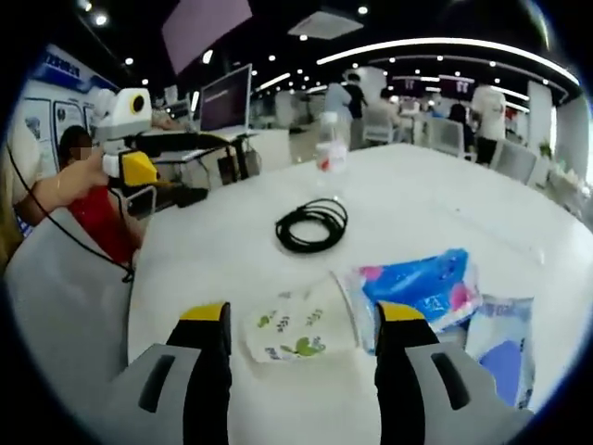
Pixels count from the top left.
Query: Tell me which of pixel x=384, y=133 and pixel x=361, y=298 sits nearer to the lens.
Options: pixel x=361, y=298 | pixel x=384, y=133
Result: pixel x=361, y=298
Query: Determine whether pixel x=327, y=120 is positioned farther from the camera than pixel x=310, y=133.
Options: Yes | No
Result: No
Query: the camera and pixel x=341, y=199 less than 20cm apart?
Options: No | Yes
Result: No
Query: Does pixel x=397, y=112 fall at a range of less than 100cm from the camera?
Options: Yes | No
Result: No
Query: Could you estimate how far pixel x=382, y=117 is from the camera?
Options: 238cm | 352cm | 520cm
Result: 238cm
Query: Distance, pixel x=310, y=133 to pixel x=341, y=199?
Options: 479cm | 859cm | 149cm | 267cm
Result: 479cm
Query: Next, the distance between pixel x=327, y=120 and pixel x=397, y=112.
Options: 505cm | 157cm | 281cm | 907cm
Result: 281cm
